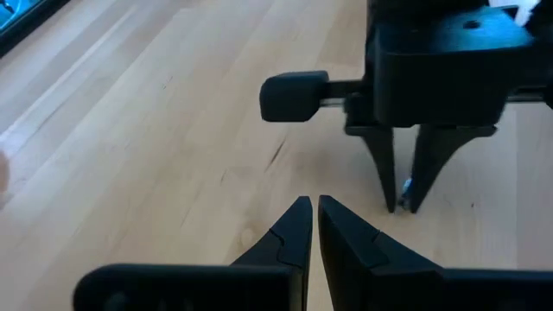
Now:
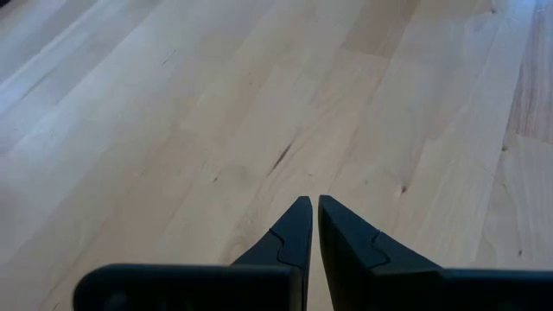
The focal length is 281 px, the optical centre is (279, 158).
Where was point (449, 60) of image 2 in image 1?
hidden
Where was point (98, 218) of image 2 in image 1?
[121, 223]
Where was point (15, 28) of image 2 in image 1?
[23, 71]
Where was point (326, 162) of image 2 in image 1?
[314, 155]
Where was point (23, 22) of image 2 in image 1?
[30, 65]
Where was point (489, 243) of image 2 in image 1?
[451, 202]
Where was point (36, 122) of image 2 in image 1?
[54, 149]
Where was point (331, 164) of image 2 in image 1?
[318, 156]
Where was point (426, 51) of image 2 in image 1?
hidden
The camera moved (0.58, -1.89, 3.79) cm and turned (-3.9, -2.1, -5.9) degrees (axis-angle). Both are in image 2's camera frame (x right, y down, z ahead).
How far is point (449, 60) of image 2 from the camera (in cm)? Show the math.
Match in image 1: hidden, so can't triangulate
Depth ≈ 23.5 cm
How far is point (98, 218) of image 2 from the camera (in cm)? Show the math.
Match in image 1: (121, 223)
Lens distortion: small
Without the rotation = (121, 223) rotated by (3.9, 2.1, 5.9) degrees = (131, 187)
Parallax in x = 131 - 98 = 33 px
Pixels from centre = 131 - 279 = -148 px
Depth = (focal length · move right - pixels from centre · move ahead) / parallax = (281 · 0.58 - (-148) · 3.79) / 33 = (162.98 - (-560.92)) / 33 = 723.9 / 33 = 21.9 cm
